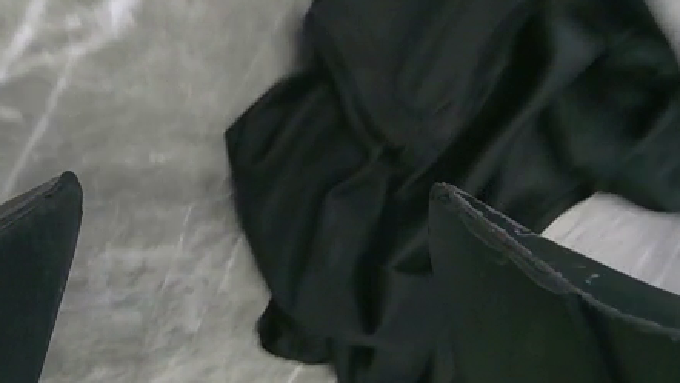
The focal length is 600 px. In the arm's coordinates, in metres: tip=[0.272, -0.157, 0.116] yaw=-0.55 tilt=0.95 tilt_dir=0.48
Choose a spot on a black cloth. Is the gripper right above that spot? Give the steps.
Black cloth: pixel (499, 63)
Going straight down, the gripper lands at: (104, 142)
Offset right in the picture: about 0.177 m
Offset up in the picture: about 0.032 m
Picture right, in the arm's axes = (cos(yaw), sin(yaw)) = (cos(-0.55), sin(-0.55)) = (0.853, -0.523)
Picture up, in the arm's axes = (-sin(yaw), cos(yaw)) = (0.523, 0.853)
Move = offset right * picture right + offset up * picture up = 0.177 * (0.853, -0.523) + 0.032 * (0.523, 0.853) = (0.168, -0.065) m
Goal = tip + move = (0.272, -0.157) + (0.168, -0.065) = (0.440, -0.222) m
Distance to move = sqrt(0.168^2 + (-0.065)^2) = 0.180 m
Lined up (within 0.02 m)? 0.180 >= 0.02, so no
